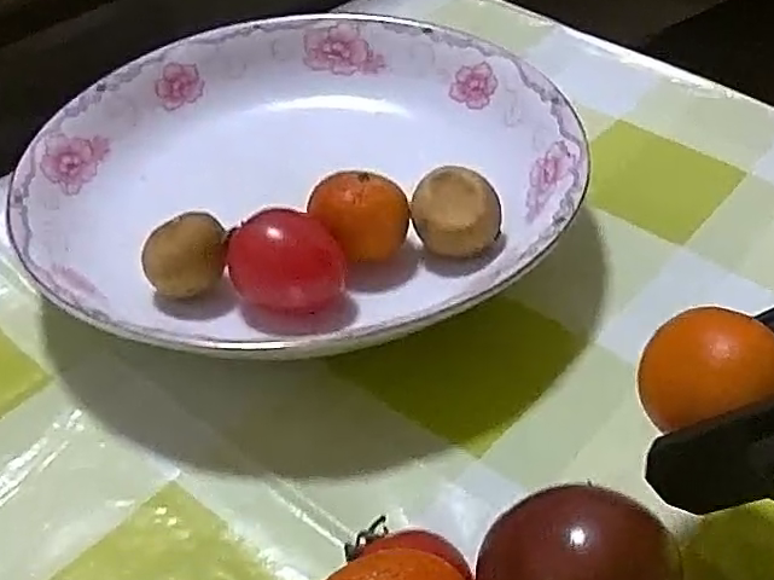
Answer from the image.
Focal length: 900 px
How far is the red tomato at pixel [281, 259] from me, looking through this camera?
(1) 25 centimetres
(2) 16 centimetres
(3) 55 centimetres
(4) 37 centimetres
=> (1) 25 centimetres
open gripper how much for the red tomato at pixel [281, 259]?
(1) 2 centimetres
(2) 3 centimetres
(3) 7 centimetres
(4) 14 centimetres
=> (2) 3 centimetres
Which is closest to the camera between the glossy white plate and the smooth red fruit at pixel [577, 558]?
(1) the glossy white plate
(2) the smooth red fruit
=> (2) the smooth red fruit
